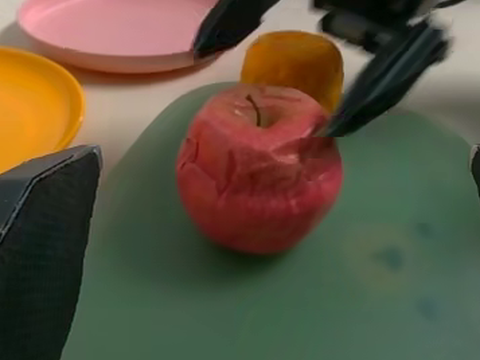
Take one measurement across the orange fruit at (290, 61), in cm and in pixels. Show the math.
True size ≈ 6.0 cm
Endpoints: (249, 46), (341, 80)
Size in pixels = √((341 − 249)² + (80 − 46)²) = 98 px
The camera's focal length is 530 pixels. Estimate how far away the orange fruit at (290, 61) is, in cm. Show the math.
Distance from the camera = focal length × true size / size in pixels = 530 × 6.0 / 98 = 32.4 cm
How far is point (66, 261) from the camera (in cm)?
8.3
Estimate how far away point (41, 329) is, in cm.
7.3
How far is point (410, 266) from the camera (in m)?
0.250
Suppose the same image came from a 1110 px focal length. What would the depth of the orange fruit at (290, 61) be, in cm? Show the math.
Distance from the camera = focal length × true size / size in pixels = 1110 × 6.0 / 98 = 68.0 cm
